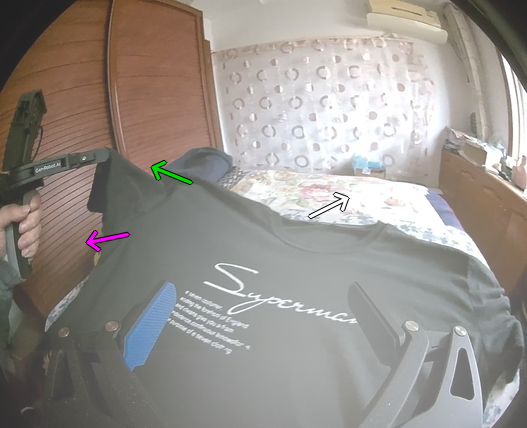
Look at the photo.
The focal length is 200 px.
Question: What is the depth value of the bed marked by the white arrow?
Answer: 39.3 inches

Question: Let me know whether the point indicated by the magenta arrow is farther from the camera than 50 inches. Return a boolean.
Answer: false

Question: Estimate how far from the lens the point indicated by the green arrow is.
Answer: 36.3 inches

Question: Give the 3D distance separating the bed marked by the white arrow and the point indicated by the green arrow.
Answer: 38.7 inches

